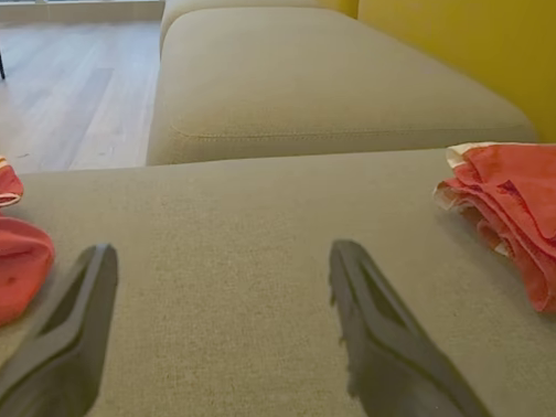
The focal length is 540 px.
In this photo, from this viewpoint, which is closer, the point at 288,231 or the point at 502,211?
the point at 502,211

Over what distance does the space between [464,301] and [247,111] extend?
0.49 meters

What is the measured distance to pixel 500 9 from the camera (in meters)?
0.97

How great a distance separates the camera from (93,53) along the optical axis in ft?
9.13

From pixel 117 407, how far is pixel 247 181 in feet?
0.86

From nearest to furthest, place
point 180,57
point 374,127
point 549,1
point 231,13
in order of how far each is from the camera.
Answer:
1. point 374,127
2. point 549,1
3. point 180,57
4. point 231,13

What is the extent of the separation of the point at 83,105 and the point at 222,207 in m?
1.72

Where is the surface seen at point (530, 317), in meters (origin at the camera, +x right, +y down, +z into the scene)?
(0.145, 0.063, 0.327)

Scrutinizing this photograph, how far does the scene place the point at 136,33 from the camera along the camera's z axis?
3241 mm

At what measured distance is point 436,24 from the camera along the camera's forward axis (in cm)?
121.4

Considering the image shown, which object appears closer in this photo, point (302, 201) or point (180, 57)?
point (302, 201)

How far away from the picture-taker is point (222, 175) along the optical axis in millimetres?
497

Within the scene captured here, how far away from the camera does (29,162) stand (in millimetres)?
1461

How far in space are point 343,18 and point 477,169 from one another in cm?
122.8

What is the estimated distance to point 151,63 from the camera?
100.90 inches

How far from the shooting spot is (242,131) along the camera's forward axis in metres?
0.74

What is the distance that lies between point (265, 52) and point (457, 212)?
0.70m

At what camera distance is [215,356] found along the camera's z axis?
289mm

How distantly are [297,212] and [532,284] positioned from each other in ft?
0.56

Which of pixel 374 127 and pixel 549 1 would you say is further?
pixel 549 1

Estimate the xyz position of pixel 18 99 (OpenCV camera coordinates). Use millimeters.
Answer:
(-1014, -428, 2016)

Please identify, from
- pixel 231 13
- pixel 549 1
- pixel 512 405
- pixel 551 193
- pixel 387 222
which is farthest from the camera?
pixel 231 13

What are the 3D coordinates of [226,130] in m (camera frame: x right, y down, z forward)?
(-0.071, -0.107, 0.739)
